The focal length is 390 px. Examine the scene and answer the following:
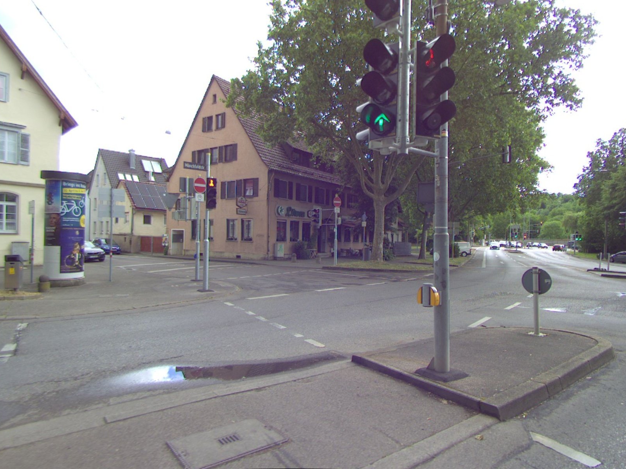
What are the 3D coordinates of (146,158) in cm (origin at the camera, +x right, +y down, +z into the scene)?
(-2225, -977, 5029)

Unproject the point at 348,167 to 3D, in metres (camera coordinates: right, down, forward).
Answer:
(2.90, -5.42, 32.53)

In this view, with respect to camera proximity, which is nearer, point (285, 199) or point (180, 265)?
point (180, 265)

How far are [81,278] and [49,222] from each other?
2.35 m

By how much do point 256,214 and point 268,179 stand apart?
2673 millimetres

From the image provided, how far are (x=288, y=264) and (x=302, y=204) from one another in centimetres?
935

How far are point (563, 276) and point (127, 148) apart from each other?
156 ft

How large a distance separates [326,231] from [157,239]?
16304 mm

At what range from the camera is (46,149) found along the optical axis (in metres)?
21.5

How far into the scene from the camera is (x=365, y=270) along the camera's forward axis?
20.0 metres

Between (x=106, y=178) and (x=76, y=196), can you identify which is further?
(x=106, y=178)

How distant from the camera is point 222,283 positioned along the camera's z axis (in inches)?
509

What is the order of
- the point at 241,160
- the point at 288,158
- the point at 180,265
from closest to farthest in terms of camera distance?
the point at 180,265 < the point at 241,160 < the point at 288,158

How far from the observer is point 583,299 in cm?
1137

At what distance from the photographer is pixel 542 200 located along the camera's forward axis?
46298mm

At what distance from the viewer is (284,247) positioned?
2984cm

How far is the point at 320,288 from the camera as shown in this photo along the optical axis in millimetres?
12513

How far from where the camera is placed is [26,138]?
20.7 metres

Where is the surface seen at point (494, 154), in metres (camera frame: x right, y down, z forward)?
(12.21, -5.19, 26.74)

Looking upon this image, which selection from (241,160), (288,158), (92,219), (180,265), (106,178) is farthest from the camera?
(92,219)

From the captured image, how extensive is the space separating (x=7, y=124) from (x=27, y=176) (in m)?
2.74

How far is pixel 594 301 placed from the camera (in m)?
11.0

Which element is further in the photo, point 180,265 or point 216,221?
point 216,221
